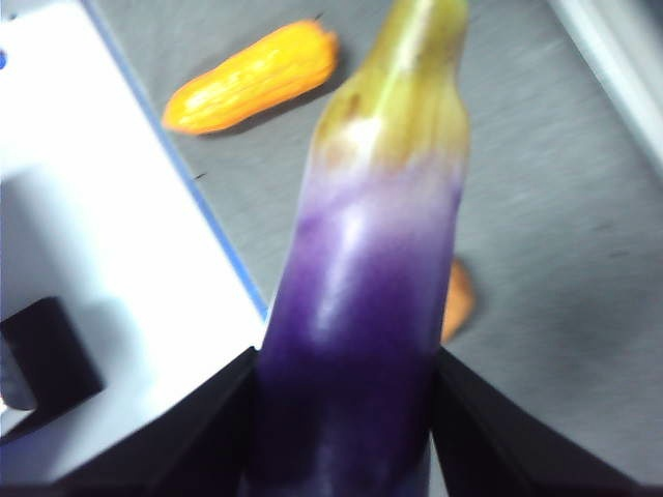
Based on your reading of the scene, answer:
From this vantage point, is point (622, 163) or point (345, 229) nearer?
point (345, 229)

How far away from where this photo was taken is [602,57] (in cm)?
35.3

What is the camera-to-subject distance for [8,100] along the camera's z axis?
38.3 cm

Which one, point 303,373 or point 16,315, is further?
point 16,315

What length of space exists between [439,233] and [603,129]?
33.6 centimetres

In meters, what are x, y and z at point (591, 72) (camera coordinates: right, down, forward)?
(0.198, -0.138, 0.370)

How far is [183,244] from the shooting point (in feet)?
1.212

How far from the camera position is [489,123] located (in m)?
0.371

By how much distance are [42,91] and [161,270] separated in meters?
0.179

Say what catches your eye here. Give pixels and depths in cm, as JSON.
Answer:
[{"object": "eggplant", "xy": [364, 300], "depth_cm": 9.4}]

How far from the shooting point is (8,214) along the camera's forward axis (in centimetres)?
37.4

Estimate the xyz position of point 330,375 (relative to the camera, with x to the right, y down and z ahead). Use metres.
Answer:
(-0.002, 0.025, 0.092)

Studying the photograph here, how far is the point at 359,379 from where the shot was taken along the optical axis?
92mm

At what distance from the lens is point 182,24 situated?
38.5cm

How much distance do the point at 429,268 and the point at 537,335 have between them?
0.297m

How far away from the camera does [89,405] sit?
0.359 m

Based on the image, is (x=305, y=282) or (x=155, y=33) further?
(x=155, y=33)

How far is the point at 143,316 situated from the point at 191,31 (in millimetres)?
233
